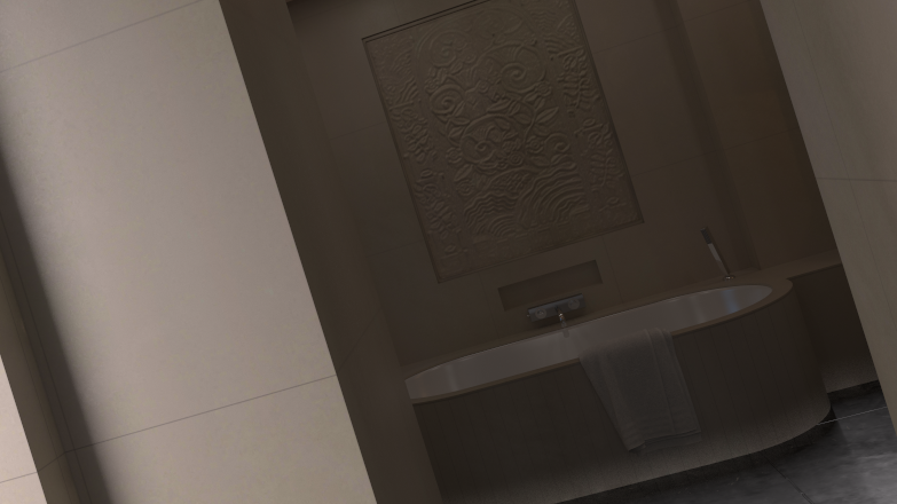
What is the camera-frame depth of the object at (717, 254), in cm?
486.0
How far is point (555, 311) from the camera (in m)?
4.98
